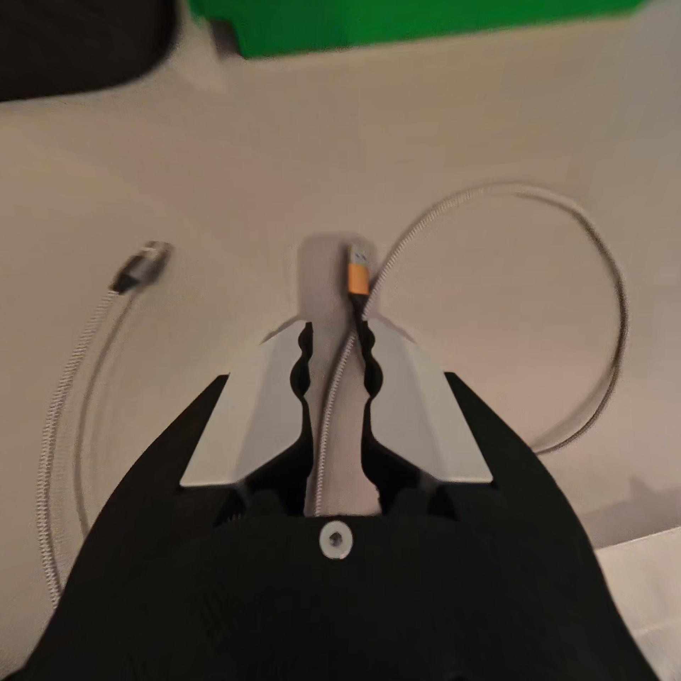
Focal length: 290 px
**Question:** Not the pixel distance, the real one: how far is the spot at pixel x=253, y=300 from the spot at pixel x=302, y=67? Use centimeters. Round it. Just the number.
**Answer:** 14

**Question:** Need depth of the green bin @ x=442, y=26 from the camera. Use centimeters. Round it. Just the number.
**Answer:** 17

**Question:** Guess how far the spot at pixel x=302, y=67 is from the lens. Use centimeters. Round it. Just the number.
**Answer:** 17

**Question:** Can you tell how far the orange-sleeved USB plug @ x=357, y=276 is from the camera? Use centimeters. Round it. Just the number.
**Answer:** 17

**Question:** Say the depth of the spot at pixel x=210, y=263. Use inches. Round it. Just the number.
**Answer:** 7

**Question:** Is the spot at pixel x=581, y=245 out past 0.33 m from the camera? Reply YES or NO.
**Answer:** NO.

